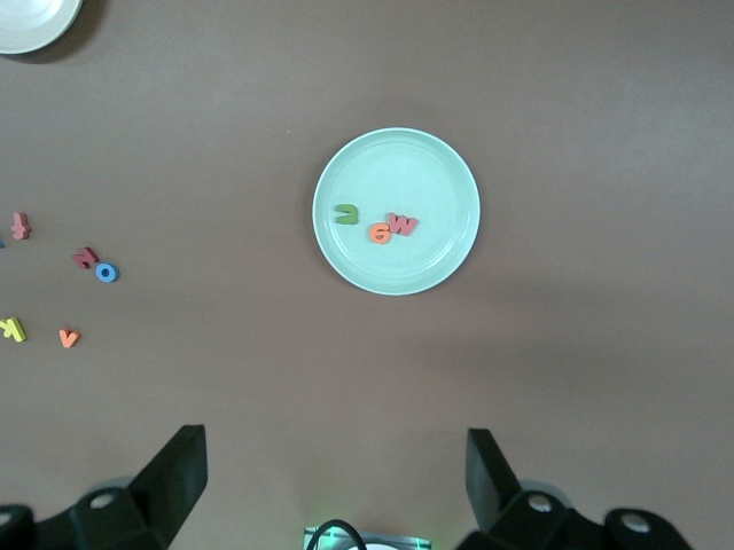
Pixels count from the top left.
Length of the straight line joining pixel (70,452) and pixel (264,261), in inches?
about 16.6 in
What distance separates pixel (340,456) from pixel (73,307), in inches?
about 16.6 in
Pixel (9,243) and pixel (279,299): distance, in inches?
about 14.0 in
Is pixel (335,84) located more distant from the camera compared to pixel (70,452)?
no
So how far away from us is pixel (73,307) in this picture, in inches?
about 23.3 in
In this picture, how far from the camera is pixel (264,261), in inches?
about 22.5 in
What depth does the camera see pixel (279,299) at, in inches?
about 23.0 in
What is the distance between the camera and pixel (9,243), in inches?
about 22.4 in
